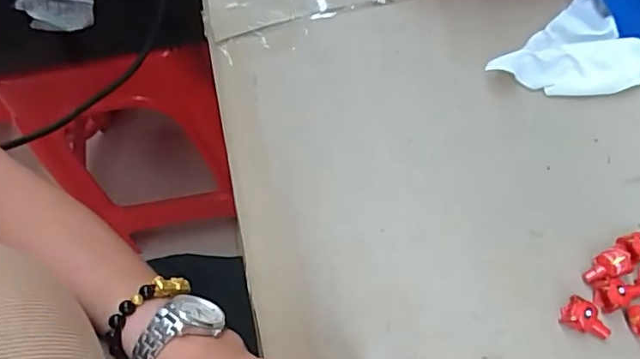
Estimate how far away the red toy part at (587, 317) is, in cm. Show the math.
Edge pixels: (559, 313), (610, 330)
Physical size ~ 2.9 cm
Apparent size = sqrt((610 - 559)**2 + (330 - 313)**2) = 54 px
Focal length ~ 520 px
Distance = focal length * physical size / apparent size = 520 * 2.9 / 54 = 27.9 cm
